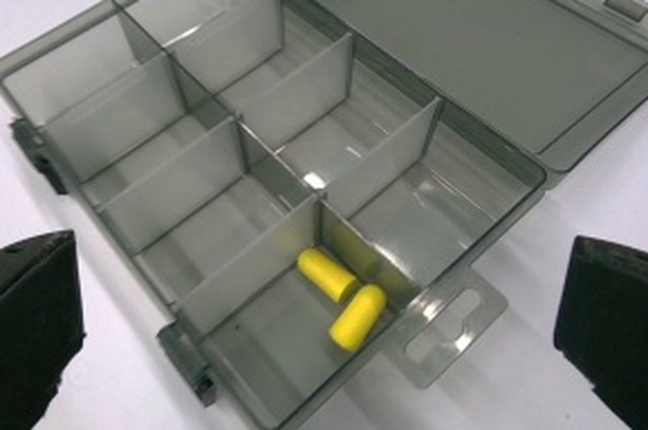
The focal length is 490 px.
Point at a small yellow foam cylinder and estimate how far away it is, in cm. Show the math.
Position in the image: (353, 325)
Edge pixels: (338, 345), (380, 289)
Size in pixels = √((380 − 338)² + (345 − 289)²) = 70 px
Actual size ≈ 2.5 cm
Distance from the camera = focal length × actual size / size in pixels = 490 × 2.5 / 70 = 17.5 cm
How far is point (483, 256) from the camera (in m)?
0.20
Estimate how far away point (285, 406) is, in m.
0.18
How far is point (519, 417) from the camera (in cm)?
17.0
